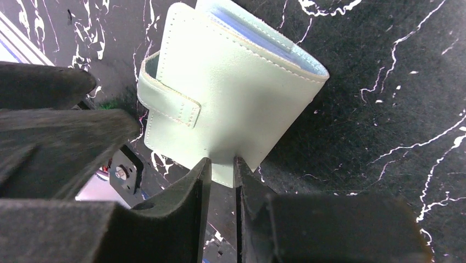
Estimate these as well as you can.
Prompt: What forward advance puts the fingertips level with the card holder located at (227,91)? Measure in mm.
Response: 7 mm

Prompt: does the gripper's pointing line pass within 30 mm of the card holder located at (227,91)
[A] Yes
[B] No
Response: B

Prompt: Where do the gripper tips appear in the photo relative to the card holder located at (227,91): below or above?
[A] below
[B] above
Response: A

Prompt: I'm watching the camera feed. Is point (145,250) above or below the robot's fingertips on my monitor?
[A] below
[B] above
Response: A

